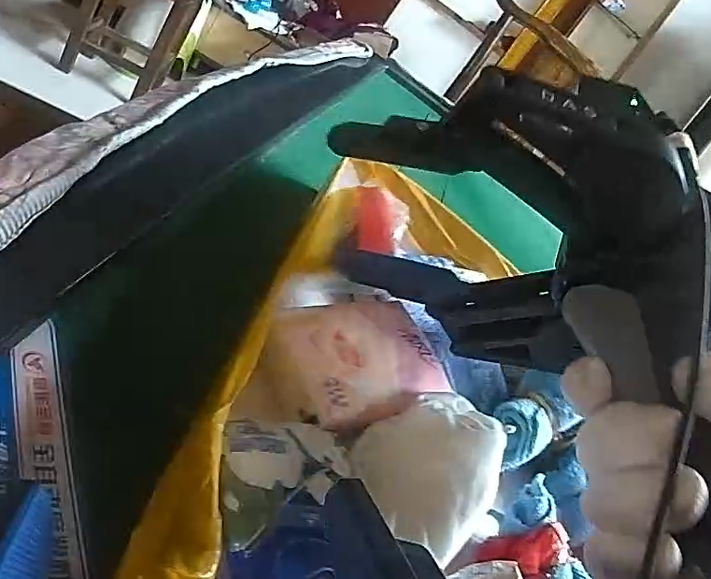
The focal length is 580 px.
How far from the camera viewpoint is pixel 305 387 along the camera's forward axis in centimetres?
20.7

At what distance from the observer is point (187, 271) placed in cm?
24.3

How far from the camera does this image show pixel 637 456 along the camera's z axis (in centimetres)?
14.9

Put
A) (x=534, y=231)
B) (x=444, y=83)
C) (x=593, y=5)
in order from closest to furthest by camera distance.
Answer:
(x=534, y=231)
(x=593, y=5)
(x=444, y=83)

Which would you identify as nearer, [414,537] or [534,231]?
[414,537]

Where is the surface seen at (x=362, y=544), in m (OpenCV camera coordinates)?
(0.003, 0.045, 0.096)

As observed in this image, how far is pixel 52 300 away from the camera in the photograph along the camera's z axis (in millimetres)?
182

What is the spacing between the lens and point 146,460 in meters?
0.171

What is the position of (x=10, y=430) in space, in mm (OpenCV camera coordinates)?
(-102, 42, 147)

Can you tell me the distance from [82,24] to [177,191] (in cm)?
178.3

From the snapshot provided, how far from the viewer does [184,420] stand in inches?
7.52

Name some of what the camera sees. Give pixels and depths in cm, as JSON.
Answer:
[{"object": "pink pack", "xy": [337, 355], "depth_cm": 22.3}, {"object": "yellow-walled box", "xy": [164, 514], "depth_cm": 12.5}, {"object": "blue tissue pack", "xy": [295, 575], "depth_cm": 14.6}]

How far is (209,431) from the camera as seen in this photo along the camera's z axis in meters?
0.143

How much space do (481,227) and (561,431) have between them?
299 millimetres

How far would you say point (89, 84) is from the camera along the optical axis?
169.7 centimetres

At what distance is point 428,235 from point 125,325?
227 millimetres

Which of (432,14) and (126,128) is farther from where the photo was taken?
(432,14)

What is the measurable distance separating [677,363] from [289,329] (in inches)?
5.61
